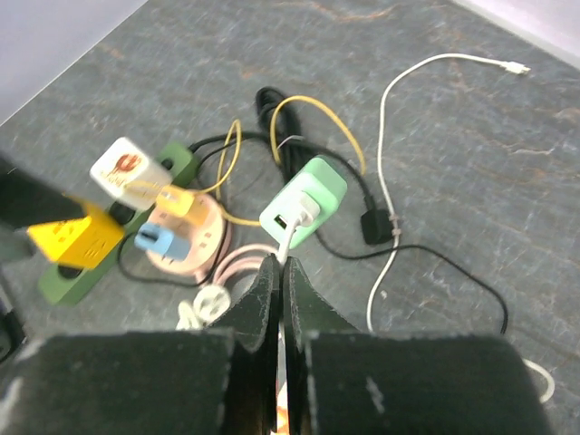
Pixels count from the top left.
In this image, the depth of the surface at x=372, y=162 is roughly 0.426 meters.
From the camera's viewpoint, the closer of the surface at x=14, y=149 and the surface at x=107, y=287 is the surface at x=107, y=287.
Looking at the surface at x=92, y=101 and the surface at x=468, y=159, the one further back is the surface at x=92, y=101.
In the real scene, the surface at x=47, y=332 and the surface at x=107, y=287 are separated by 0.094 meters, point to point.
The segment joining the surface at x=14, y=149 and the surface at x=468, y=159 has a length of 0.657 meters.
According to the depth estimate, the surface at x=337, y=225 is 0.412 meters from the camera.
